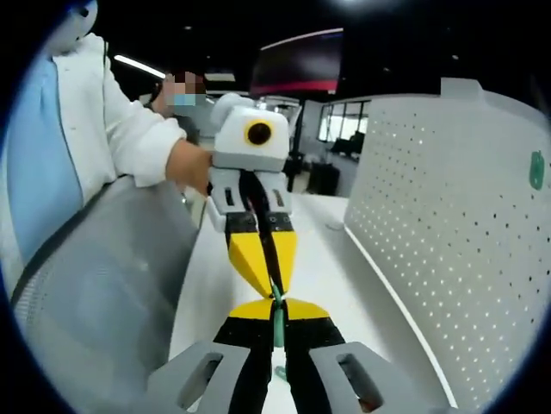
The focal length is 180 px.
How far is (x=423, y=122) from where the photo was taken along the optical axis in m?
0.219

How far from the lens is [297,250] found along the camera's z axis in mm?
389

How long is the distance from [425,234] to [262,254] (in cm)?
27.8

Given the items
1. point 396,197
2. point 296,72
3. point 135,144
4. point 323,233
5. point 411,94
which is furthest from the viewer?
point 411,94

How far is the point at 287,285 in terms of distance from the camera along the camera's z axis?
116 mm

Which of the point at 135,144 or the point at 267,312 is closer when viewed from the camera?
the point at 267,312

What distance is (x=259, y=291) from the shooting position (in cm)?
11.5

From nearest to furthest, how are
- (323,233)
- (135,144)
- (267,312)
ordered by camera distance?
(267,312), (135,144), (323,233)

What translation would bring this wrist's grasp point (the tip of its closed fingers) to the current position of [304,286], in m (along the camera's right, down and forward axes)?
(0.033, 0.072, 0.170)

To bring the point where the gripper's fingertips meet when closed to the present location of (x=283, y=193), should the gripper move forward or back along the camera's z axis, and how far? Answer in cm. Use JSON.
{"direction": "forward", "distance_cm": 5.1}

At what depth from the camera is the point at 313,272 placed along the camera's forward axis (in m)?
0.333

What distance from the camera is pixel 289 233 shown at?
14.4cm

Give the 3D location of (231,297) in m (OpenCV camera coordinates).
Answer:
(-0.073, 0.131, 0.254)

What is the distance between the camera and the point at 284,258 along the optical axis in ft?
0.417

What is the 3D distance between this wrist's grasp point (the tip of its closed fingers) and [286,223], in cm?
5.2

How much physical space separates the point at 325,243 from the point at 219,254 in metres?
0.244

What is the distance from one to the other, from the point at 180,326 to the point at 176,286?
0.086m

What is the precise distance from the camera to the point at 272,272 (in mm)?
127

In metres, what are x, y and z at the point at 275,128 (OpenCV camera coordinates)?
(-0.003, -0.080, 0.159)

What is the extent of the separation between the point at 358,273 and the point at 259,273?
30.0cm

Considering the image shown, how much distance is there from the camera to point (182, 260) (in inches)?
11.90

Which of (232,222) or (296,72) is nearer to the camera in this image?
(232,222)

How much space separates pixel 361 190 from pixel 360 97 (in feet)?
16.412

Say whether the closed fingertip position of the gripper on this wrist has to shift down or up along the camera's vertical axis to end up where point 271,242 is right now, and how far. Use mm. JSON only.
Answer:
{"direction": "up", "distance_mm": 33}

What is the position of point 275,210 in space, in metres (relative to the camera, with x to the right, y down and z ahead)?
(-0.003, -0.003, 0.160)
